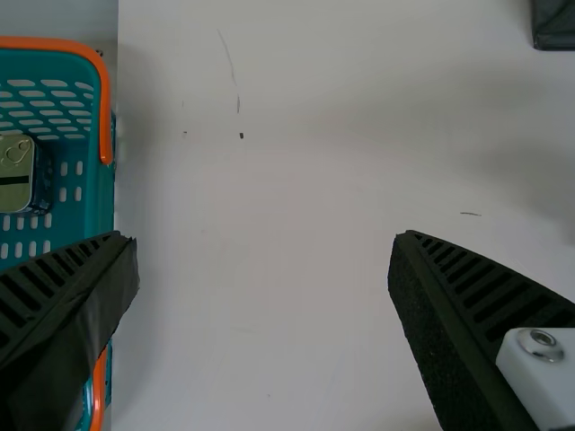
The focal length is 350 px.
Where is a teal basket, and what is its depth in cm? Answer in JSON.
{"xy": [50, 90], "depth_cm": 37.5}
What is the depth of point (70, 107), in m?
0.404
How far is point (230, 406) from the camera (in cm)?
31.9
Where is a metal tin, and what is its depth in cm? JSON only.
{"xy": [24, 162], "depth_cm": 43.4}
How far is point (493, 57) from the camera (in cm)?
41.1
